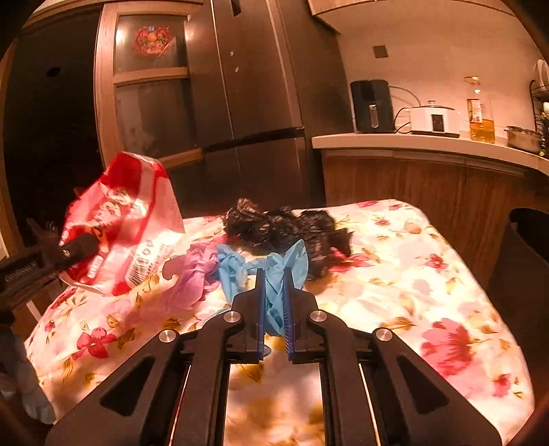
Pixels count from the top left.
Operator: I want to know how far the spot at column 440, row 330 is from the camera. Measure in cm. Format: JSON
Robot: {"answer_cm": 14.1}
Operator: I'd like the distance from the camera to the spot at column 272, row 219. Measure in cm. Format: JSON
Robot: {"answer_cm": 30.4}
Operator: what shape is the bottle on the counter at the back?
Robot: tall with a narrower neck
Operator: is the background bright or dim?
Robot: fairly dim
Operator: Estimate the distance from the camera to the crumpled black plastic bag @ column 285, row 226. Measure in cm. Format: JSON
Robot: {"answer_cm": 27.9}
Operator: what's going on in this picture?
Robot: a gripper with dark jaws is over a table with a floral cloth, where crumpled pink, blue and black bags or wraps and a red and white packet are lying, with a kitchen counter and fridge behind.
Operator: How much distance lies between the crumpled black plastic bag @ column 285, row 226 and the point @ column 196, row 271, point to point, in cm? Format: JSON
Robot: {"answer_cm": 12.9}
